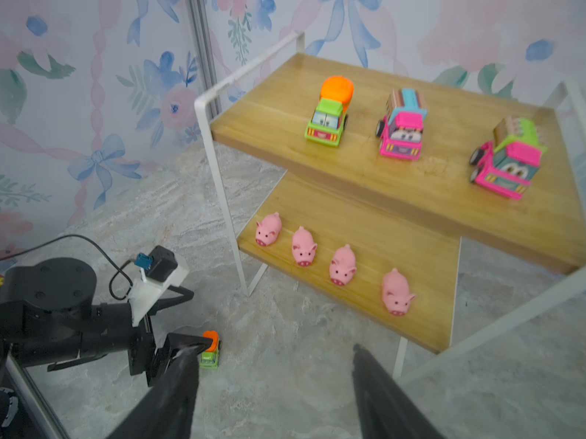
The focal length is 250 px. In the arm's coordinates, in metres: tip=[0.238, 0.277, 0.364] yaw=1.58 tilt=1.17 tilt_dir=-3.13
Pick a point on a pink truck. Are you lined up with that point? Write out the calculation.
Pink truck: at (401, 126)
Where the gripper would land if it went straight down: (271, 425)
Gap right in the image ≈ 0.097 m
Gap up in the image ≈ 0.147 m
Image right, in the arm's axes = (cos(yaw), sin(yaw)) = (cos(1.58), sin(1.58)) = (-0.009, 1.000)
Image up, in the arm's axes = (-sin(yaw), cos(yaw)) = (-1.000, -0.009)
Move = gap right · image right + gap up · image up = 0.097 · (-0.009, 1.000) + 0.147 · (-1.000, -0.009) = (-0.148, 0.096) m
Goal = tip + move = (0.238, 0.277) + (-0.148, 0.096) = (0.090, 0.373) m
Distance to move = √((-0.148)² + 0.096²) = 0.176 m
Lined up (within 0.02 m)? 0.176 ≥ 0.02, so no
